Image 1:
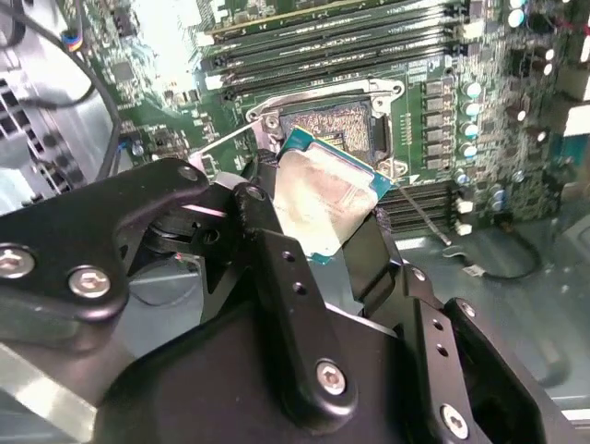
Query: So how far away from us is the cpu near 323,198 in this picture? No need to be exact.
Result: Approx. 6 inches
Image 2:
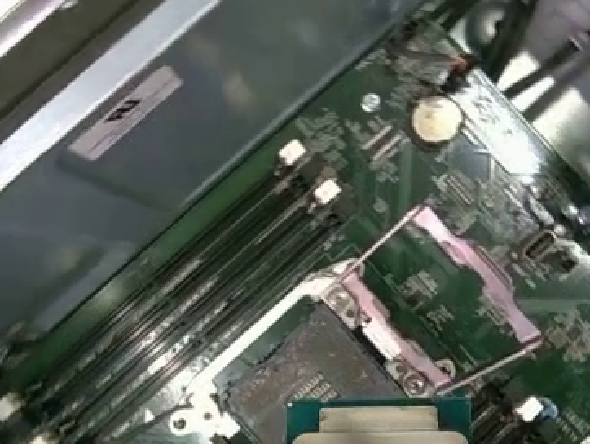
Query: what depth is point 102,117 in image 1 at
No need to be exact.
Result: Approx. 10 inches
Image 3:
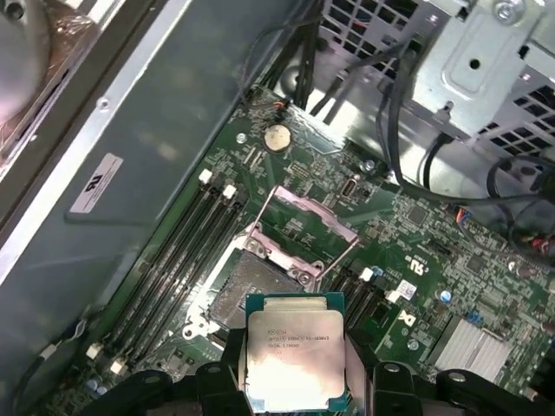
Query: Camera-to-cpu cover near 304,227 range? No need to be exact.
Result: Approx. 10 inches
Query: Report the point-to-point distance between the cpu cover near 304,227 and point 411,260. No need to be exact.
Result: Approx. 3 inches
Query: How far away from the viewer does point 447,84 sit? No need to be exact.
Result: Approx. 7 inches
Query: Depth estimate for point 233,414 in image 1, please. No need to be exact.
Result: Approx. 2 inches
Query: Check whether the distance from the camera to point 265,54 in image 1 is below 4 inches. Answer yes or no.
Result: No
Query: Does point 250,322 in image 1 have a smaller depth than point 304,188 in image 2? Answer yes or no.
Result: Yes
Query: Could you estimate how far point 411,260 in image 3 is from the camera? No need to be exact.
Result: Approx. 10 inches
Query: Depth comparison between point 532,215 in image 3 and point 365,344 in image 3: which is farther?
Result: Point 532,215 in image 3
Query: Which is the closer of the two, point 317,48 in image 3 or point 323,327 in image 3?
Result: Point 323,327 in image 3
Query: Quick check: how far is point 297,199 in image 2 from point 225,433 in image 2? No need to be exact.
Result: Approx. 4 inches
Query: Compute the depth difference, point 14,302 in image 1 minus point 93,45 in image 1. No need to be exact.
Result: Approx. -7 inches
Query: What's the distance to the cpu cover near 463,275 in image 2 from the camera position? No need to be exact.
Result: Approx. 10 inches
